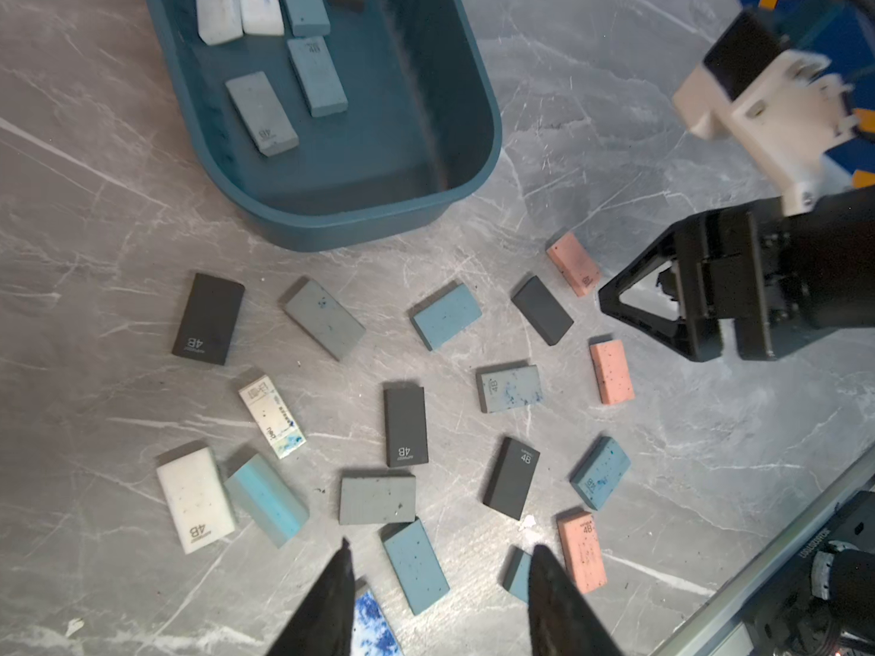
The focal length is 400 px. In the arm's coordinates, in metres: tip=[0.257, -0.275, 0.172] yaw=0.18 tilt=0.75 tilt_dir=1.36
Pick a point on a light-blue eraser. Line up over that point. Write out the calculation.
Light-blue eraser: at (262, 495)
Spot straight below the gripper: (359, 490)
Offset right in the picture ≈ -0.051 m
Offset up in the picture ≈ -0.001 m
Picture right, in the arm's axes = (cos(yaw), sin(yaw)) = (cos(0.18), sin(0.18)) = (0.984, 0.179)
Picture up, in the arm's axes = (-sin(yaw), cos(yaw)) = (-0.179, 0.984)
Move = offset right × picture right + offset up × picture up = -0.051 × (0.984, 0.179) + (-0.001) × (-0.179, 0.984) = (-0.050, -0.010) m
New position = tip + move = (0.257, -0.275) + (-0.050, -0.010) = (0.207, -0.285) m
Length of the move = √((-0.050)² + (-0.010)²) = 0.051 m
Lined up already (within 0.02 m)? 0.051 ≥ 0.02, so no
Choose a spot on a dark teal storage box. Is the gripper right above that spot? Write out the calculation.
Dark teal storage box: at (384, 162)
Spot straight below the gripper: (359, 490)
Offset right in the picture ≈ 0.008 m
Offset up in the picture ≈ 0.202 m
Picture right, in the arm's axes = (cos(yaw), sin(yaw)) = (cos(0.18), sin(0.18)) = (0.984, 0.179)
Picture up, in the arm's axes = (-sin(yaw), cos(yaw)) = (-0.179, 0.984)
Move = offset right × picture right + offset up × picture up = 0.008 × (0.984, 0.179) + 0.202 × (-0.179, 0.984) = (-0.028, 0.200) m
New position = tip + move = (0.257, -0.275) + (-0.028, 0.200) = (0.229, -0.075) m
Length of the move = √((-0.028)² + 0.200²) = 0.202 m
Lined up (within 0.02 m)? 0.202 ≥ 0.02, so no
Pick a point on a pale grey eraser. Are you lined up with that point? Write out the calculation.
Pale grey eraser: at (250, 90)
Spot straight below the gripper: (359, 490)
Offset right in the picture ≈ -0.077 m
Offset up in the picture ≈ 0.223 m
Picture right, in the arm's axes = (cos(yaw), sin(yaw)) = (cos(0.18), sin(0.18)) = (0.984, 0.179)
Picture up, in the arm's axes = (-sin(yaw), cos(yaw)) = (-0.179, 0.984)
Move = offset right × picture right + offset up × picture up = -0.077 × (0.984, 0.179) + 0.223 × (-0.179, 0.984) = (-0.116, 0.206) m
New position = tip + move = (0.257, -0.275) + (-0.116, 0.206) = (0.141, -0.069) m
Length of the move = √((-0.116)² + 0.206²) = 0.236 m
Lined up (within 0.02 m)? 0.236 ≥ 0.02, so no
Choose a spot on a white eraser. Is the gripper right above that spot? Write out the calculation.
White eraser: at (194, 498)
Spot straight below the gripper: (359, 490)
Offset right in the picture ≈ -0.084 m
Offset up in the picture ≈ -0.001 m
Picture right, in the arm's axes = (cos(yaw), sin(yaw)) = (cos(0.18), sin(0.18)) = (0.984, 0.179)
Picture up, in the arm's axes = (-sin(yaw), cos(yaw)) = (-0.179, 0.984)
Move = offset right × picture right + offset up × picture up = -0.084 × (0.984, 0.179) + (-0.001) × (-0.179, 0.984) = (-0.082, -0.016) m
New position = tip + move = (0.257, -0.275) + (-0.082, -0.016) = (0.175, -0.291) m
Length of the move = √((-0.082)² + (-0.016)²) = 0.084 m
Lined up (within 0.02 m)? 0.084 ≥ 0.02, so no
